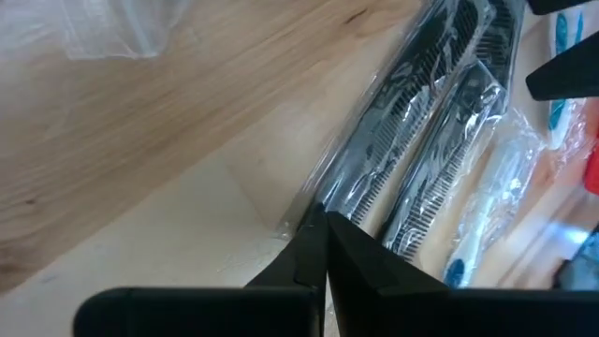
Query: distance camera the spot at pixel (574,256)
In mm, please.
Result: Roughly 311 mm from the viewpoint.
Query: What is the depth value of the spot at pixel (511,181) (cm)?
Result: Depth: 16.5 cm.
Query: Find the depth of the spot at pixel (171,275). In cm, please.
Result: About 9.0 cm from the camera.
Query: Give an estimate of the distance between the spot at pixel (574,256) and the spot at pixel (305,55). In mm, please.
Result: ~376 mm
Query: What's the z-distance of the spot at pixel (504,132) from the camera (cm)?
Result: It's about 16.4 cm away.
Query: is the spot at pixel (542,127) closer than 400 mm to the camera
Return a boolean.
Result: True
